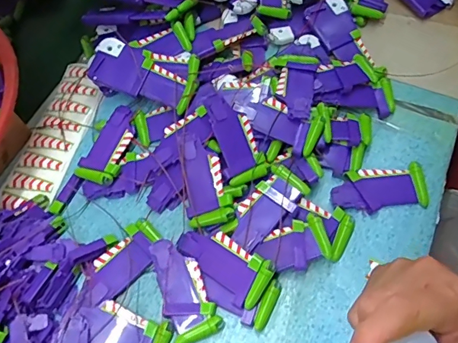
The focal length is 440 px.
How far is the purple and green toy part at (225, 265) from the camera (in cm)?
39.3
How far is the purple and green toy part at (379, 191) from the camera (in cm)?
42.7
